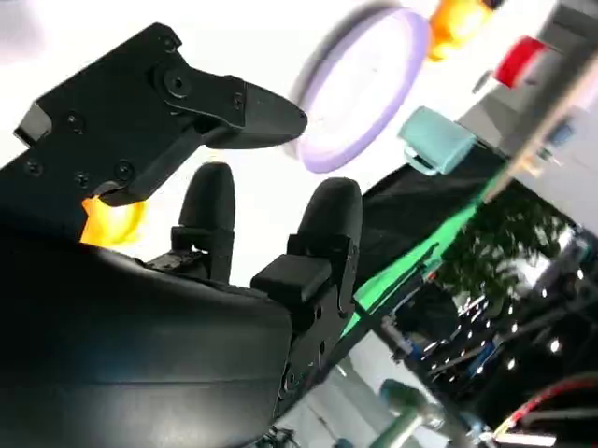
### Which one is closer up, the surface at [385, 243] or the surface at [565, 195]? Reply in plain English.
The surface at [385, 243] is closer to the camera.

### Is it the surface at [52, 34] or the surface at [558, 360] that's farther from the camera? Reply in plain English.
The surface at [558, 360] is deeper.

### What's farther from the viewpoint: the surface at [303, 164] or the surface at [249, 235]? Reply in plain English.
the surface at [249, 235]

### what is distance of the surface at [434, 25] to the camera
No need to be exact. Reply in plain English.
Depth: 42 cm.

### How far is the surface at [558, 360] to the surface at [52, 34]? No need to be exact. Reply in plain English.
Straight line: 552 cm.

